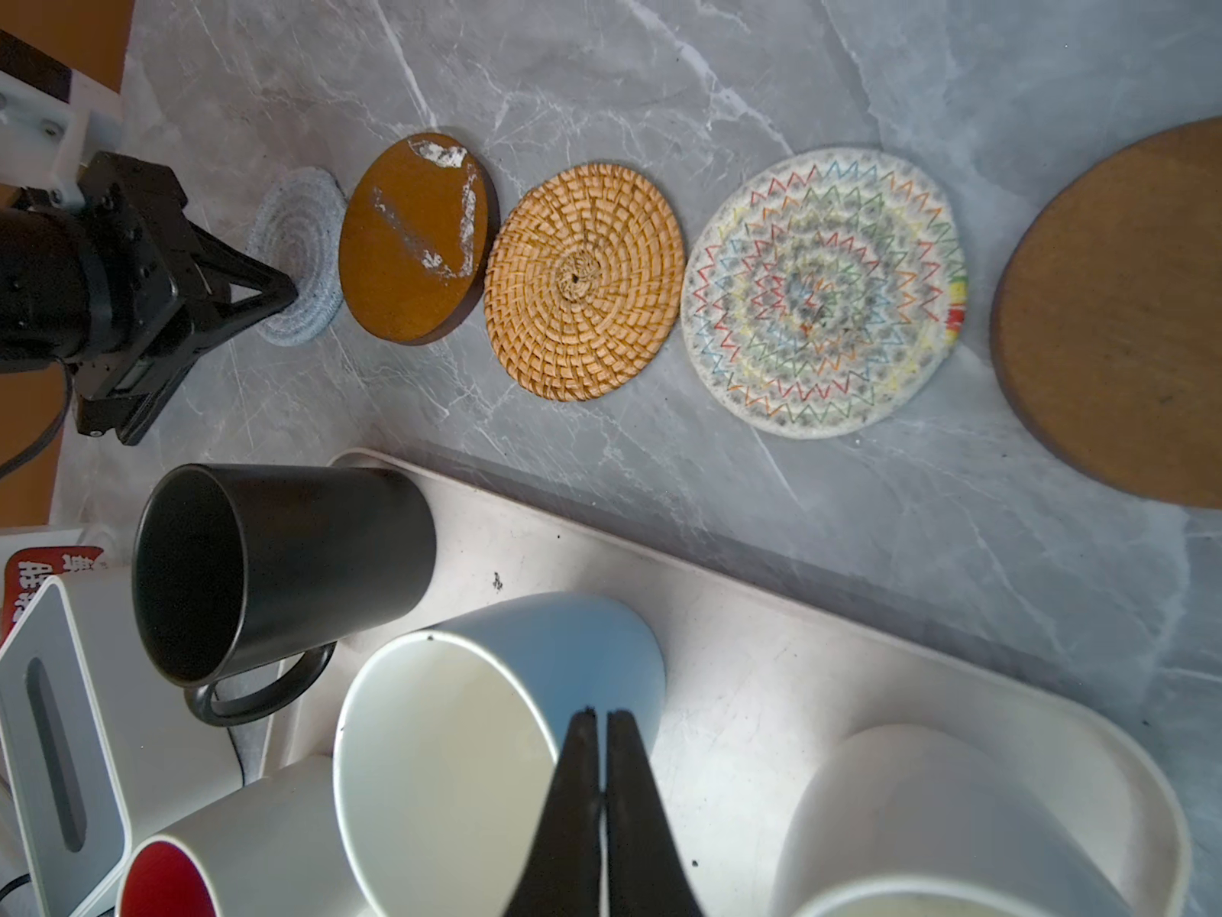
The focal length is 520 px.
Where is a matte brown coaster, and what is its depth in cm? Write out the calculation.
Location: (1196, 310)
Edges: (1175, 127), (1175, 503)
Size in pixels = 503 - 127 = 376 px
Real size ≈ 10.7 cm
Depth = focal length · real size / size in pixels = 520 · 10.7 / 376 = 14.8 cm
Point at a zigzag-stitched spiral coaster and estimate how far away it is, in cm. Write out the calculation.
Location: (824, 293)
Edges: (783, 160), (862, 429)
Size in pixels = √((862 - 783)² + (429 - 160)²) = 280 px
Real size ≈ 10.6 cm
Depth = focal length · real size / size in pixels = 520 · 10.6 / 280 = 19.7 cm
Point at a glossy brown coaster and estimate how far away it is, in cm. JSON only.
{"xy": [415, 238], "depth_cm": 28.3}
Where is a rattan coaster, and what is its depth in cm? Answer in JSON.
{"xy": [583, 281], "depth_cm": 24.6}
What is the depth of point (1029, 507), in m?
0.17
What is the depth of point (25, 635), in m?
0.35
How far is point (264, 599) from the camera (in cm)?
19.7
